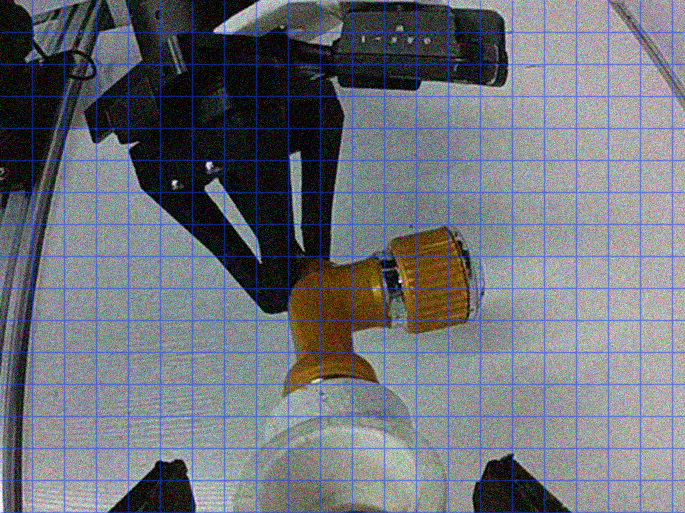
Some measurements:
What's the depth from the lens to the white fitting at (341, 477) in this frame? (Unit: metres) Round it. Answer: 0.09 m
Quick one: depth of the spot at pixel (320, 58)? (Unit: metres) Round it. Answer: 0.17 m
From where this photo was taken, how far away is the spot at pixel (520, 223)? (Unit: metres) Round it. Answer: 0.39 m
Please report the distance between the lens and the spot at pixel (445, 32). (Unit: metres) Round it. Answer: 0.13 m
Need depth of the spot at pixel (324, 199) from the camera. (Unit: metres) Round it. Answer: 0.20 m
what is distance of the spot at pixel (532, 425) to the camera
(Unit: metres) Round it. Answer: 0.32 m
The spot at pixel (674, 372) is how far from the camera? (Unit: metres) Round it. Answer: 0.33 m
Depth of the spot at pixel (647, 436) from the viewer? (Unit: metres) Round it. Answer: 0.31 m
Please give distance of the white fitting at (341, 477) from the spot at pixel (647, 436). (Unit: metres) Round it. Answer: 0.34 m
